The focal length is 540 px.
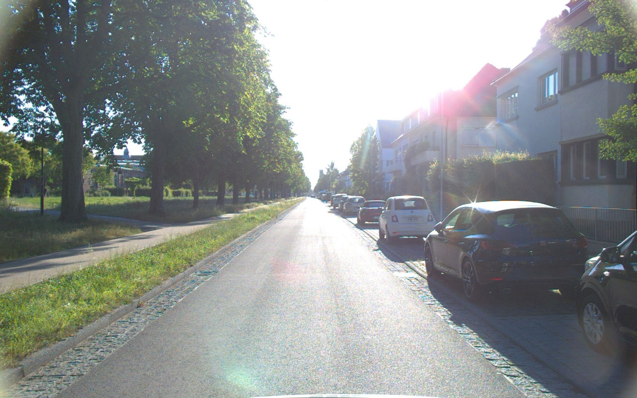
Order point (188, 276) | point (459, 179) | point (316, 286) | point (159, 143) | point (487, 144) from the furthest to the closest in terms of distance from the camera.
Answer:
point (487, 144) > point (159, 143) > point (459, 179) > point (188, 276) > point (316, 286)

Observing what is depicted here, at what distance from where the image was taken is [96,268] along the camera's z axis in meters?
9.95

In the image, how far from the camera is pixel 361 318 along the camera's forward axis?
22.7 ft

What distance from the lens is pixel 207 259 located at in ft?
42.3

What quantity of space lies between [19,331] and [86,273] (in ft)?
12.5

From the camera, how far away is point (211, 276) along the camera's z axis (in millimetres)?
10691

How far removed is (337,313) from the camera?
7.20 metres

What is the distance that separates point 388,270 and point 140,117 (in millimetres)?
18725

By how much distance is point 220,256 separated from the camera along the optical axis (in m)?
14.2

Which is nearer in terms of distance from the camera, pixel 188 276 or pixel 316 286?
pixel 316 286

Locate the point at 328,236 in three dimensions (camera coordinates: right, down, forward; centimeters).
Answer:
(19, 144, 1971)

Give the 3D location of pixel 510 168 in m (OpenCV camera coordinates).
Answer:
(6.62, -0.93, 18.98)

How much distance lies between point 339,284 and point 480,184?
14.5 m

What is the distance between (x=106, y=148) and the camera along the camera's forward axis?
28.2 meters

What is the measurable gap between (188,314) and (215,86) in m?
16.5

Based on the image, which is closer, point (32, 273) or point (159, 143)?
point (32, 273)

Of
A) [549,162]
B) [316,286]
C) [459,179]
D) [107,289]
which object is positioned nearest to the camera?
[107,289]

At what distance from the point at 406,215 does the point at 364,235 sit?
12.7 ft

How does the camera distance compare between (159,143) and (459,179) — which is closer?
(459,179)

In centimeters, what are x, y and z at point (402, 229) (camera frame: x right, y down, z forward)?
(253, 104, 1718)

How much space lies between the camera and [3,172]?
4920 centimetres

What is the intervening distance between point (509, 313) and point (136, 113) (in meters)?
22.9

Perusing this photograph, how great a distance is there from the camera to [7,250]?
11.4 meters
